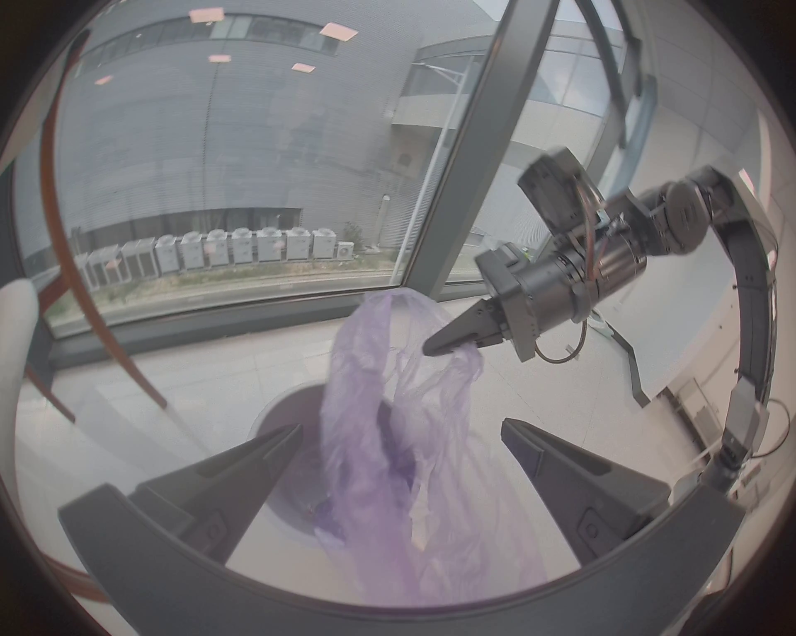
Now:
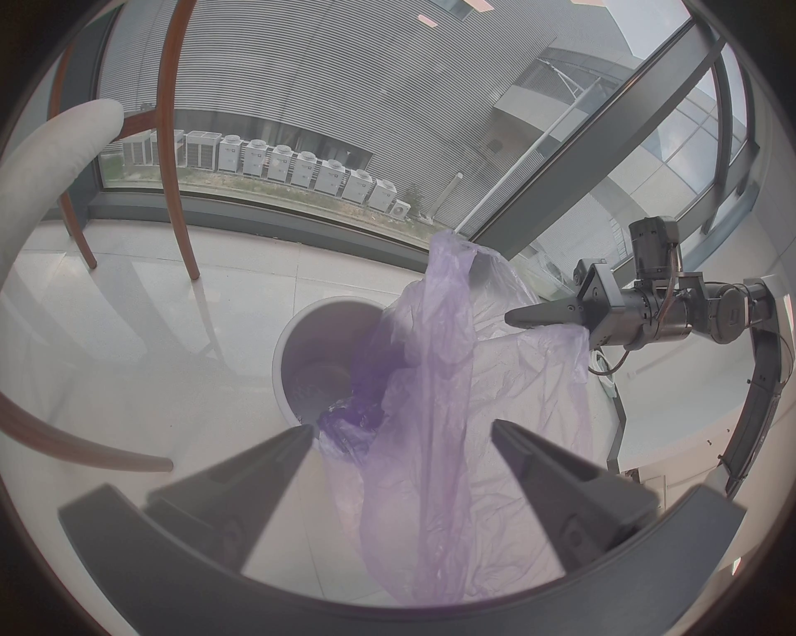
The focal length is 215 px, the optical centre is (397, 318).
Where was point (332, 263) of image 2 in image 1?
[286, 340]
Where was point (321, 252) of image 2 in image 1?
[272, 334]
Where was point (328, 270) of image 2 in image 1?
[284, 349]
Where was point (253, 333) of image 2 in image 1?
[234, 441]
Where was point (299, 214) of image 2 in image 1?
[238, 305]
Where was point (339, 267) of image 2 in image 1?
[294, 342]
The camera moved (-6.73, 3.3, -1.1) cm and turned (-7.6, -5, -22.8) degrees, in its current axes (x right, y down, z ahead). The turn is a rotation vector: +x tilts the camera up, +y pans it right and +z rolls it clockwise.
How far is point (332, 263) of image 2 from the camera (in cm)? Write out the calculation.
Match in image 1: (286, 340)
Lens distortion: too large to triangulate
Depth ≈ 64.6 cm
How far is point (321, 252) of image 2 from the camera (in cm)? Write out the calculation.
Match in image 1: (272, 334)
Lens distortion: too large to triangulate
Depth ≈ 64.3 cm
